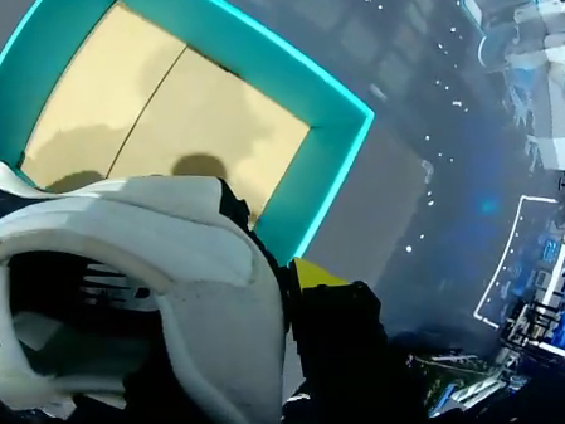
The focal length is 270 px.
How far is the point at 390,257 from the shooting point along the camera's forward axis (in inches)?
19.46

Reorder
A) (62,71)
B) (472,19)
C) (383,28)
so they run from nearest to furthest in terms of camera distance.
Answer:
(62,71), (383,28), (472,19)

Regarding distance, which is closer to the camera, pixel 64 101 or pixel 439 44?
pixel 64 101

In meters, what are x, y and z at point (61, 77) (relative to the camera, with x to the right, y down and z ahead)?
(-0.305, -0.167, 0.235)

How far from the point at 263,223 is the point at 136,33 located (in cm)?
31.6

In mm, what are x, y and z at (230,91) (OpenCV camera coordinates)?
(-69, -159, 322)

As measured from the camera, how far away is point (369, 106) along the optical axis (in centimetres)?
41.0

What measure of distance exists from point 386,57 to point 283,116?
24.8cm

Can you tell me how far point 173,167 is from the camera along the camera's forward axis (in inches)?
12.68

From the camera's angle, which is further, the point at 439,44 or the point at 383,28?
the point at 439,44

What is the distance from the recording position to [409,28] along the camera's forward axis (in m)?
0.411

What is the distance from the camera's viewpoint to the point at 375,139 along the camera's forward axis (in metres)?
0.425

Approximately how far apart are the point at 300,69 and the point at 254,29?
0.059 m

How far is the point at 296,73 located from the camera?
24.0 centimetres

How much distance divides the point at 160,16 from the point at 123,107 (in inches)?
5.00

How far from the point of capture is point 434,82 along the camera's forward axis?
1.500ft

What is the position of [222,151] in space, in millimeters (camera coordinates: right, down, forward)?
(-80, -78, 338)

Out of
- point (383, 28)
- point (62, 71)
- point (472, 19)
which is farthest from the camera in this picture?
point (472, 19)

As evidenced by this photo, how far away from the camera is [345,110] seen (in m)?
0.262

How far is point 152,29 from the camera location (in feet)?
0.867

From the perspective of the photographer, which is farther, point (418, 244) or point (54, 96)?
point (418, 244)

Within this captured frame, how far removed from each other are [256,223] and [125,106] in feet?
0.786

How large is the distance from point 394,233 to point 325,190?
11.45 inches
